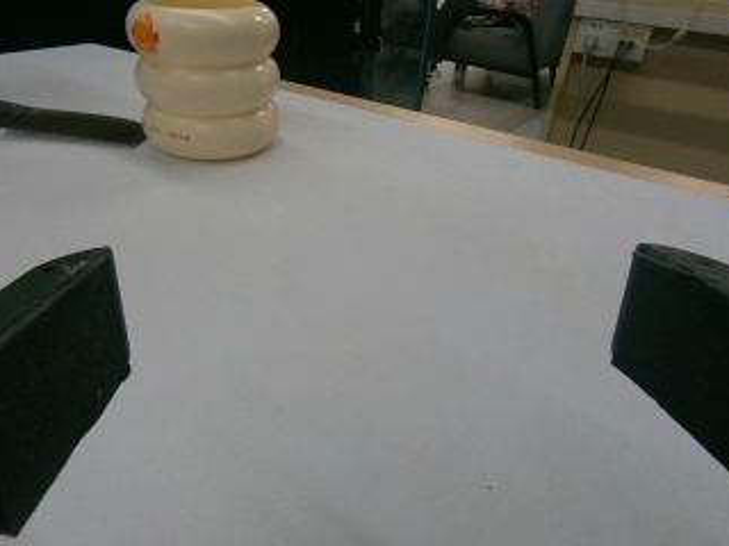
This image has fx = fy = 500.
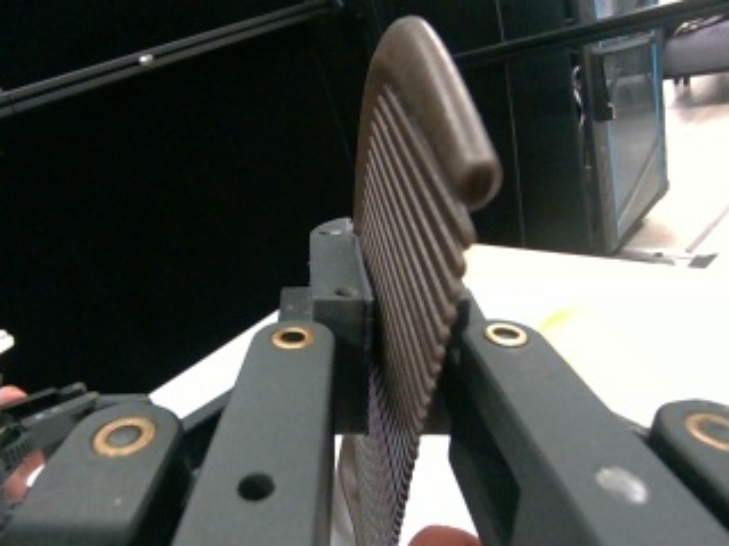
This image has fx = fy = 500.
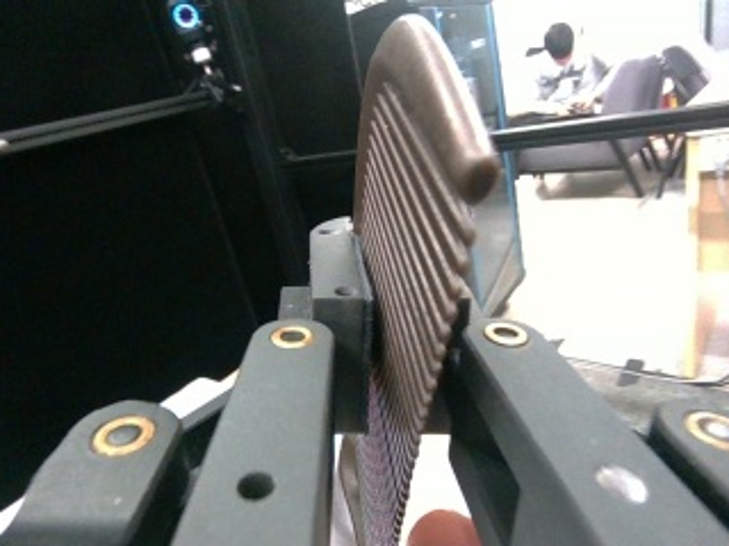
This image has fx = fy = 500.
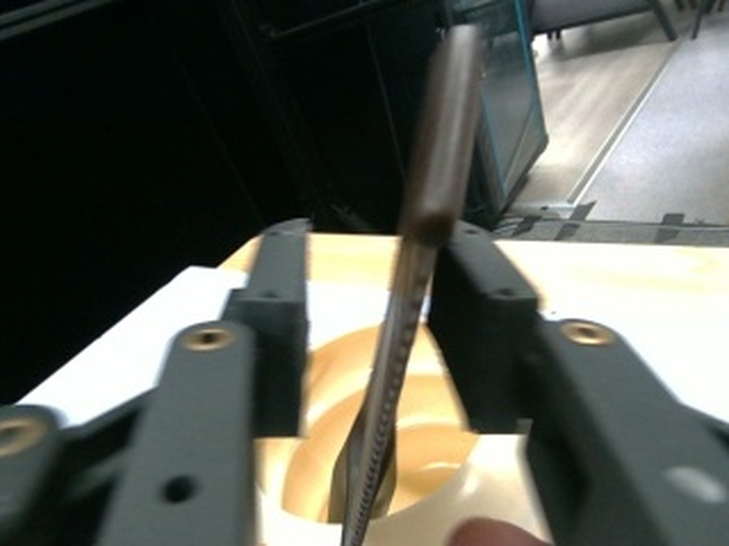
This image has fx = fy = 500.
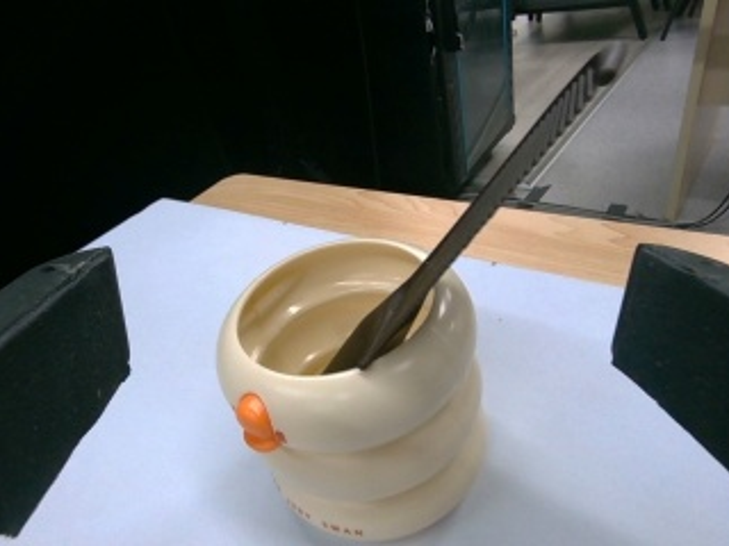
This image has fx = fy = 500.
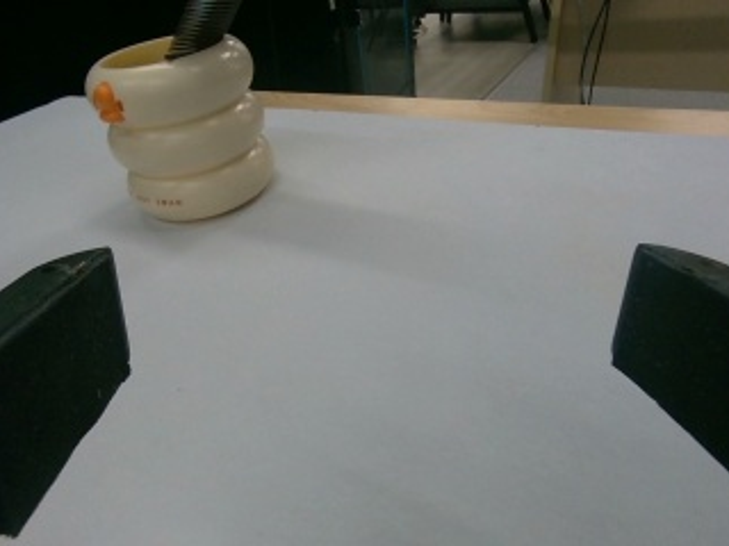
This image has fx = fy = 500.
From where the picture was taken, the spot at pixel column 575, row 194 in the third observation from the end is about 1741 millimeters away.
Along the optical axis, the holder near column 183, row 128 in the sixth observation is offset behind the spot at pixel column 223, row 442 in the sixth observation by 100 millimeters.
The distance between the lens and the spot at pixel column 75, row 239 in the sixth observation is 323 millimeters.
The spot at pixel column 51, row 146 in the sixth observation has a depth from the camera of 484 millimeters.
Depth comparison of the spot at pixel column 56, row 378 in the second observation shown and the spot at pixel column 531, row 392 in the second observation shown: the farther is the spot at pixel column 56, row 378 in the second observation shown.
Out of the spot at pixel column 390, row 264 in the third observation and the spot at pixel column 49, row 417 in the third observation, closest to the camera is the spot at pixel column 390, row 264 in the third observation.
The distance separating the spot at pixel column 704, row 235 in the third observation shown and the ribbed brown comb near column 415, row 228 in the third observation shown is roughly 1472 millimeters.
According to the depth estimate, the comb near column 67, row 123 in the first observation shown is 369 millimeters from the camera.
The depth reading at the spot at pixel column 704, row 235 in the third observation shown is 1279 millimeters.
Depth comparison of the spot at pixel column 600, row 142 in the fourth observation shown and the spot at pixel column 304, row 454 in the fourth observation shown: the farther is the spot at pixel column 600, row 142 in the fourth observation shown.
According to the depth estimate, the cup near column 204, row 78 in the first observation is 318 millimeters from the camera.
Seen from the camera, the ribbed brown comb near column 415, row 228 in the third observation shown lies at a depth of 72 millimeters.
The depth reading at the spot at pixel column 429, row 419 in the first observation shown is 178 millimeters.
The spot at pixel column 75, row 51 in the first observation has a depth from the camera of 617 millimeters.
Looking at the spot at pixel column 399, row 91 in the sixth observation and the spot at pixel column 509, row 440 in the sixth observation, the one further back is the spot at pixel column 399, row 91 in the sixth observation.
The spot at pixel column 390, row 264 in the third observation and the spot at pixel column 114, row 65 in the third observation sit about 1277 millimeters from each other.
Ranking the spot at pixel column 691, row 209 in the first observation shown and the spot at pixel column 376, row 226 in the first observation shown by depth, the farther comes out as the spot at pixel column 691, row 209 in the first observation shown.
